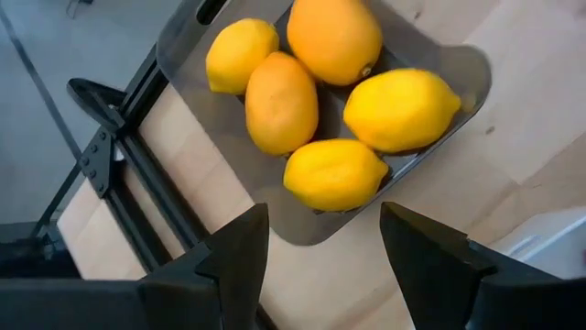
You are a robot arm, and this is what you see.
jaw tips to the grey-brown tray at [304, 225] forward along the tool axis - 114 millimetres
